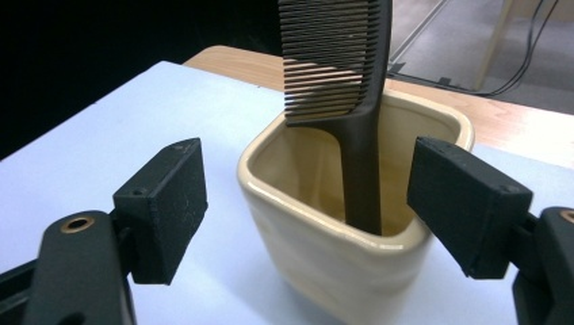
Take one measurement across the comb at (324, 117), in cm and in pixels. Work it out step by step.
Actual size ≈ 4.3 cm
Opposite edges: (286, 117), (378, 117)
Size in the image = 378 - 286 = 92 px
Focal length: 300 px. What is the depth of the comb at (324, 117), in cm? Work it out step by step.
Distance = focal length * actual size / size in the image = 300 * 4.3 / 92 = 14.0 cm
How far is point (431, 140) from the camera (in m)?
0.10
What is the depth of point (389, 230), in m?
0.20
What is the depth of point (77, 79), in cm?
92.1
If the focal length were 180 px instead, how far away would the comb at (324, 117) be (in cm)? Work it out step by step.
Distance = focal length * actual size / size in the image = 180 * 4.3 / 92 = 8.4 cm
